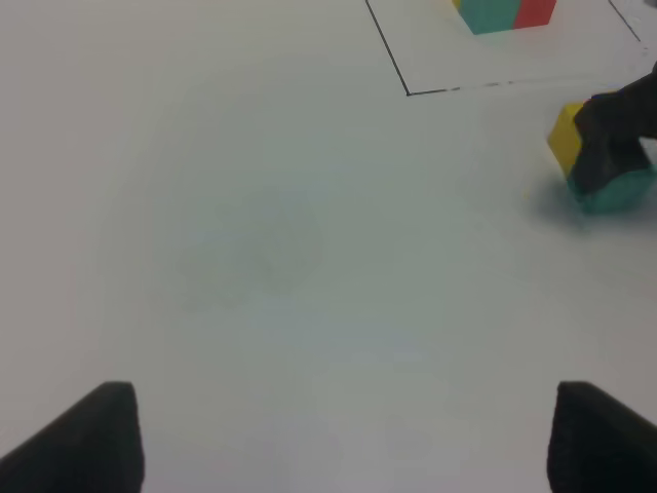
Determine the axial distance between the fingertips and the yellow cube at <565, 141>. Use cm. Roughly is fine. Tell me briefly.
37 cm forward.

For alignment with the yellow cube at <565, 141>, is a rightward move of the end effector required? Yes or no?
yes

